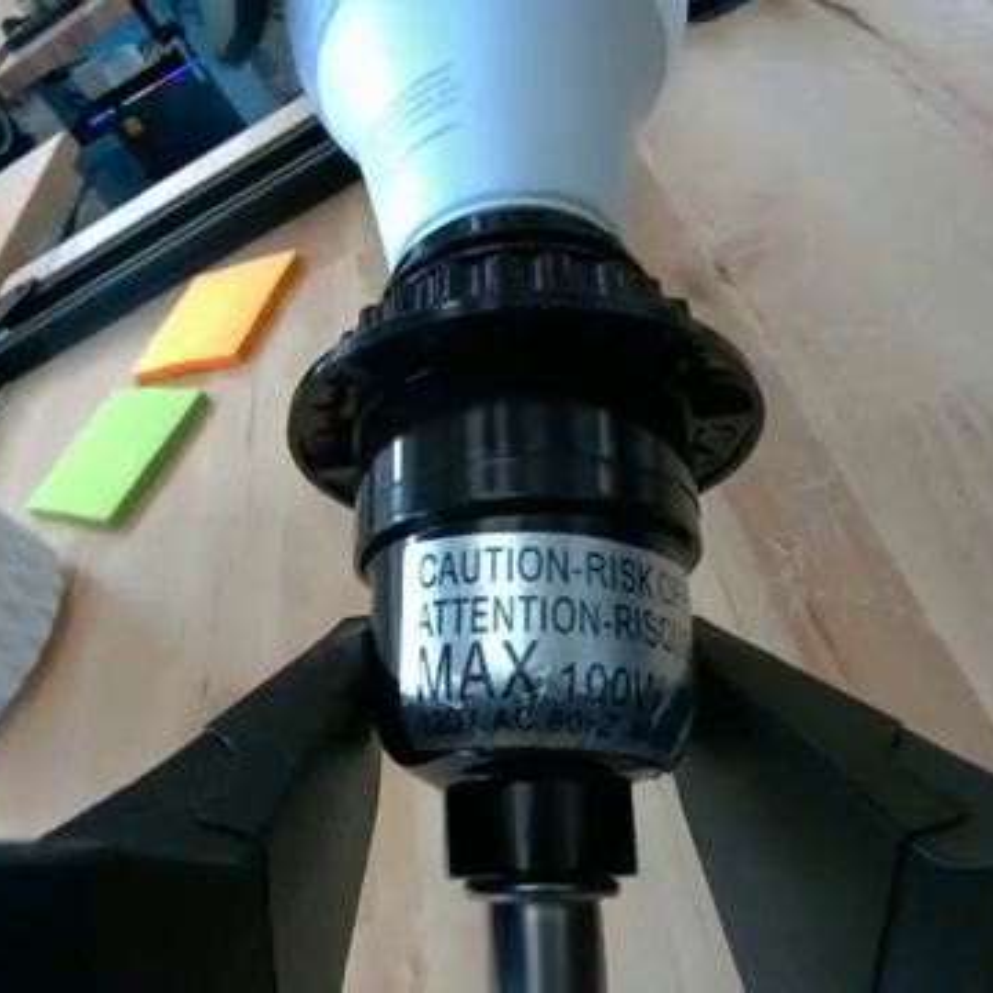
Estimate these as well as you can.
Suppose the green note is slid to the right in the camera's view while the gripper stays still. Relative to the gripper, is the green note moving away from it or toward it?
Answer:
toward it
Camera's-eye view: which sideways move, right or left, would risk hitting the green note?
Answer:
left
